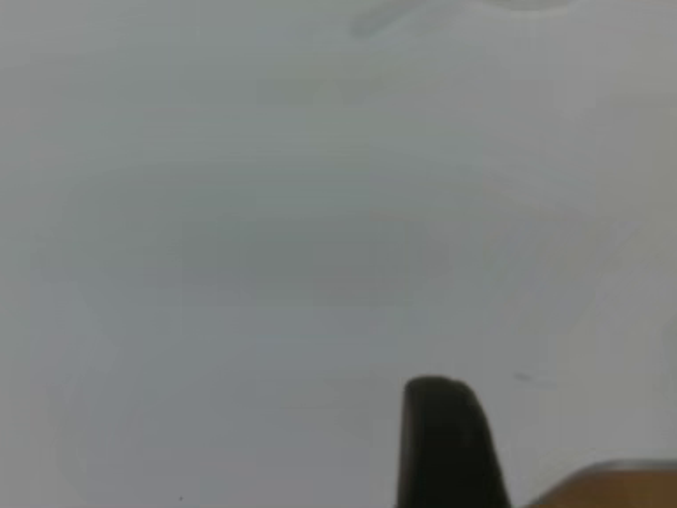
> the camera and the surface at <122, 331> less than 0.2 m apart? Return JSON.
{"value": false}
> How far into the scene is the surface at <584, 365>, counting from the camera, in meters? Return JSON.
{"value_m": 0.489}
